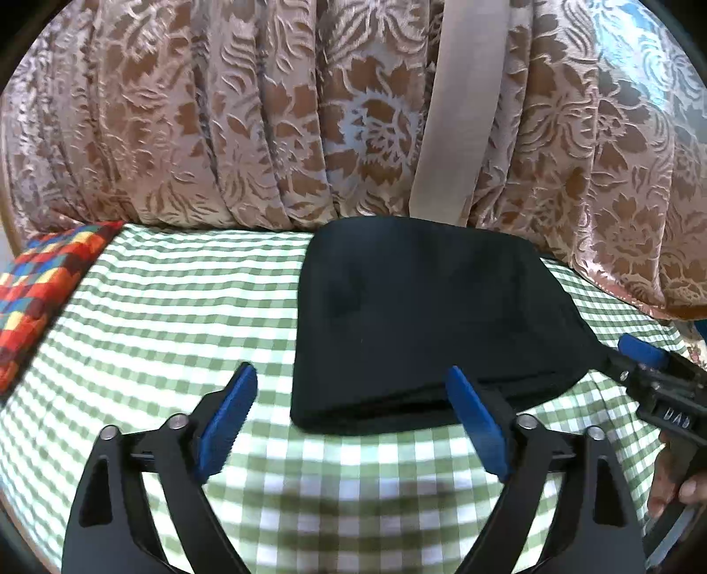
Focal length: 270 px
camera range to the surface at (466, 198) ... 37.7 cm
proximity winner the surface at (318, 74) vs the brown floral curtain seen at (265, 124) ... the surface at (318, 74)
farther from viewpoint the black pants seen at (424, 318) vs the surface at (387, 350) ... the black pants seen at (424, 318)
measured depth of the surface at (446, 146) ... 31.3 cm
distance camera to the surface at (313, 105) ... 27.3 cm
